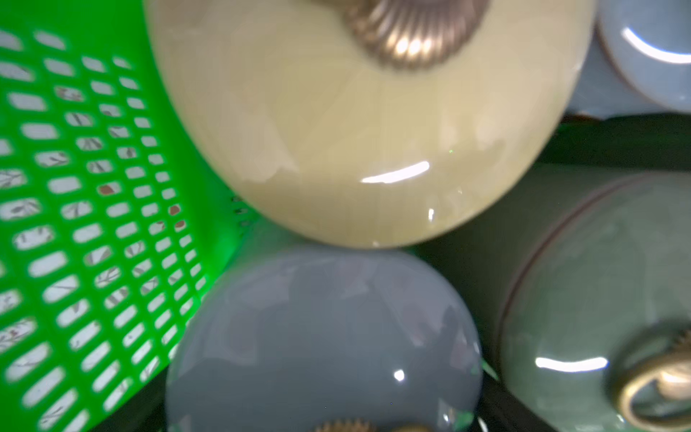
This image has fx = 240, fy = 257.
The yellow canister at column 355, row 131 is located 8.5 centimetres from the end effector's fingertips.
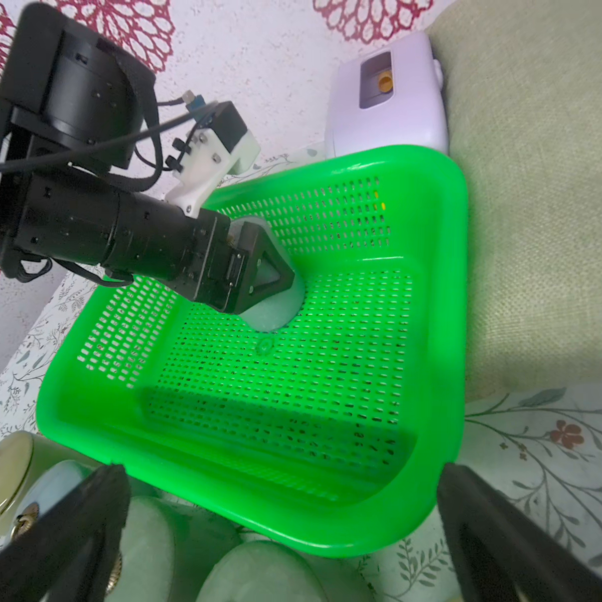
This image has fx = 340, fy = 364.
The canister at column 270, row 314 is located 25.3 centimetres from the end effector's fingertips.
